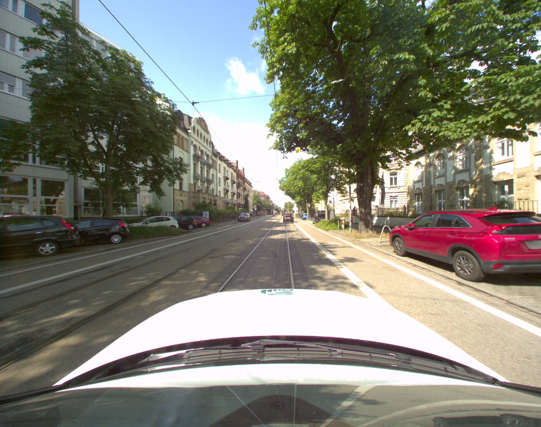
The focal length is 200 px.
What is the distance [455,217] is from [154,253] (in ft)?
32.7

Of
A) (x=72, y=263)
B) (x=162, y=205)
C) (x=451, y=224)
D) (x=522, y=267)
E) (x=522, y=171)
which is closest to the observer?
(x=522, y=267)

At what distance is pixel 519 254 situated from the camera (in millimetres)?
4095

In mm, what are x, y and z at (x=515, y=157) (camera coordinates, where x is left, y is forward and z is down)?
(-15756, 13222, -3519)

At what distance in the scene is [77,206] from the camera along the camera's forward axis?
19.2 metres

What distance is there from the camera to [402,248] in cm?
722

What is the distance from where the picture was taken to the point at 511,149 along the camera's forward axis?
45.7 feet

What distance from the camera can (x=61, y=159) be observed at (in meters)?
13.2

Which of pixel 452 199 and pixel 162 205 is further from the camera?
pixel 162 205

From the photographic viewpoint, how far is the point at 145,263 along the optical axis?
20.7 ft

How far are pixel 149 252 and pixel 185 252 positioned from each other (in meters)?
1.81

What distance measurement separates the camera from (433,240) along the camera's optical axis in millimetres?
5703

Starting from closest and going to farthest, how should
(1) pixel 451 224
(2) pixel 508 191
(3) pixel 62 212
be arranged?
(1) pixel 451 224 → (2) pixel 508 191 → (3) pixel 62 212

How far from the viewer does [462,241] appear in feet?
15.8

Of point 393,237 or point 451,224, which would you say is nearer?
point 451,224

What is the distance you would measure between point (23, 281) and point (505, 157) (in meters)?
24.5

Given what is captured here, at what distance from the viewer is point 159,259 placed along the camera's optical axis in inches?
275

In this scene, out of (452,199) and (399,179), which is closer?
(452,199)

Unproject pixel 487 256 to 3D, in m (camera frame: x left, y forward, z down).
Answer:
(-4.52, 4.29, 0.93)

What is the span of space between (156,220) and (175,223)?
71.4 inches

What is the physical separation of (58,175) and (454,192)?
32627mm

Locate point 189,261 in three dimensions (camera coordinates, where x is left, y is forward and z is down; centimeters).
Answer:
(279, 664, 158)

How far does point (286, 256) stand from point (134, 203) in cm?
2361
